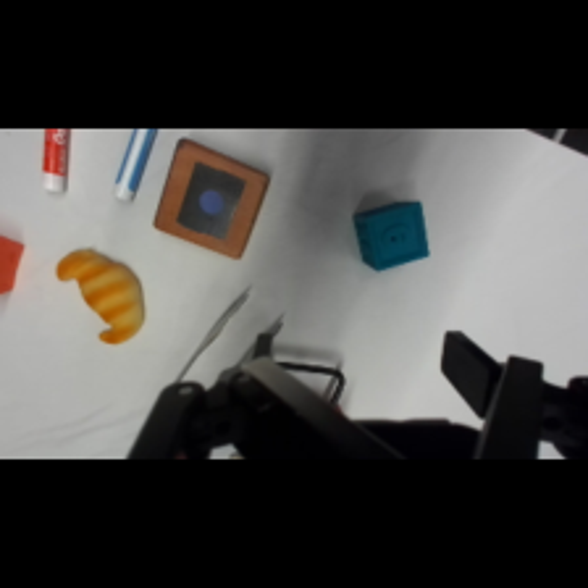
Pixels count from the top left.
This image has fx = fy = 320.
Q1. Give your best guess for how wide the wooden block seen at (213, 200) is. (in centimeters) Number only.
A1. 8.8

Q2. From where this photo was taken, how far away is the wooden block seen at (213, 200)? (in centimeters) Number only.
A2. 30.7

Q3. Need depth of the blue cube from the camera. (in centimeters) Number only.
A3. 31.6

